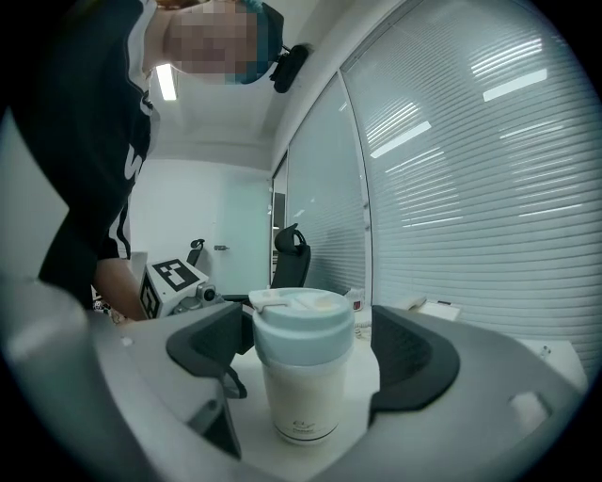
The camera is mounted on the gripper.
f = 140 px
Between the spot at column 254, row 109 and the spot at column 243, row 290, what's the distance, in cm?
313.9 cm.
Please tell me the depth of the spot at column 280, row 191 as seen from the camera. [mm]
2510 mm.
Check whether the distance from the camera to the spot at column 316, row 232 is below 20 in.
No.
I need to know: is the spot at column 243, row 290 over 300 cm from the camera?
No.
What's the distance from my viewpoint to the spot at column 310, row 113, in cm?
112.5 cm.
